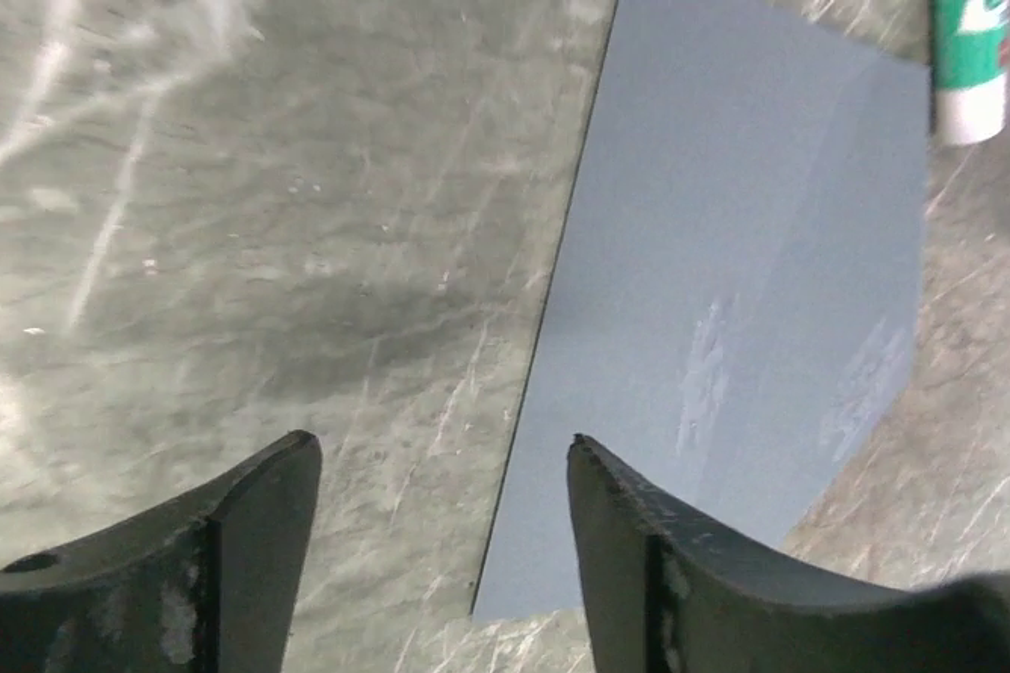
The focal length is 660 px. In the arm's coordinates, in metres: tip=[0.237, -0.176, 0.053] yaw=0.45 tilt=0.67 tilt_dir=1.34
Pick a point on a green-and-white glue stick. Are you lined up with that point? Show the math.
Green-and-white glue stick: pixel (979, 86)
Going straight down, the gripper lands at: (373, 371)
Gap right in the picture ≈ 0.213 m
Gap up in the picture ≈ 0.080 m
Picture right, in the arm's axes = (cos(yaw), sin(yaw)) = (cos(0.45), sin(0.45)) = (0.900, 0.435)
Picture up, in the arm's axes = (-sin(yaw), cos(yaw)) = (-0.435, 0.900)
Move = gap right * picture right + gap up * picture up = 0.213 * (0.900, 0.435) + 0.080 * (-0.435, 0.900) = (0.157, 0.165) m
Goal = tip + move = (0.237, -0.176) + (0.157, 0.165) = (0.394, -0.011) m
Distance to move = sqrt(0.157^2 + 0.165^2) = 0.228 m
Lined up (within 0.02 m)? 0.228 >= 0.02, so no
